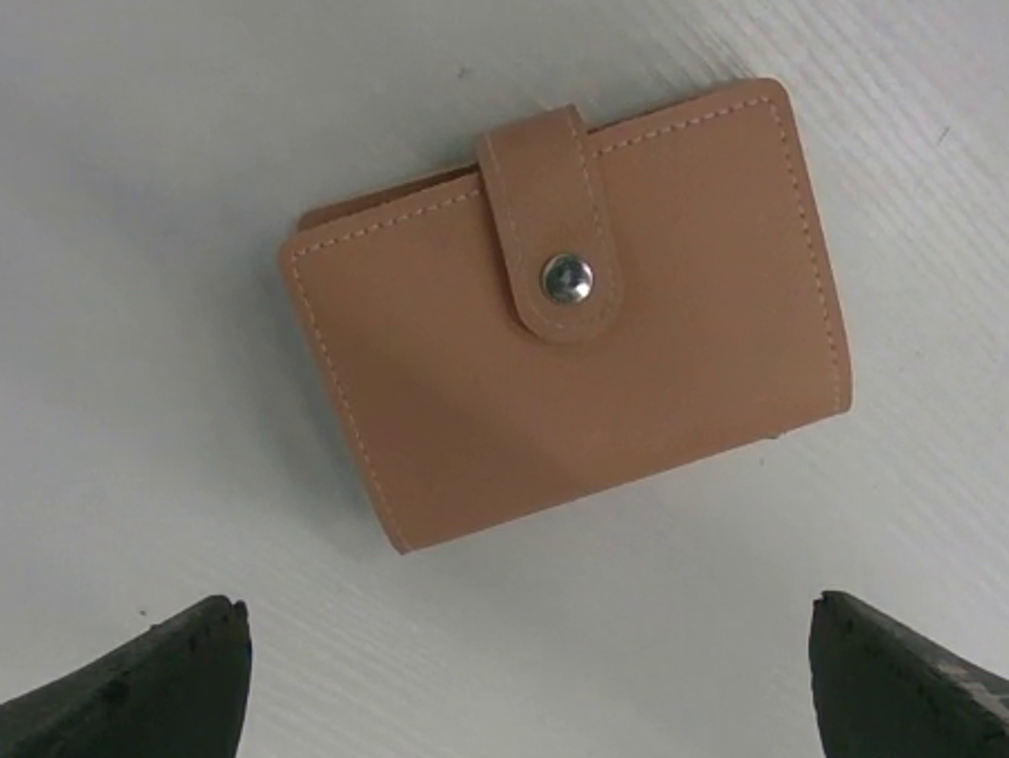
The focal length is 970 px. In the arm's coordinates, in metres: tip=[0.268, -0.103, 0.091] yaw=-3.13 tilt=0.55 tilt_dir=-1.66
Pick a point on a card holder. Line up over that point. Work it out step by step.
Card holder: at (566, 302)
Where the gripper would land: (510, 488)
Offset right in the image ~ 0.011 m
Offset up in the image ~ 0.039 m
Image right, in the arm's axes = (cos(yaw), sin(yaw)) = (cos(-3.13), sin(-3.13)) = (-1.000, -0.012)
Image up, in the arm's axes = (-sin(yaw), cos(yaw)) = (0.012, -1.000)
Move = offset right * image right + offset up * image up = 0.011 * (-1.000, -0.012) + 0.039 * (0.012, -1.000) = (-0.011, -0.039) m
New position = tip + move = (0.268, -0.103) + (-0.011, -0.039) = (0.257, -0.142) m
Length of the move = sqrt((-0.011)**2 + (-0.039)**2) = 0.041 m
Lined up already (within 0.02 m)? 0.041 >= 0.02, so no
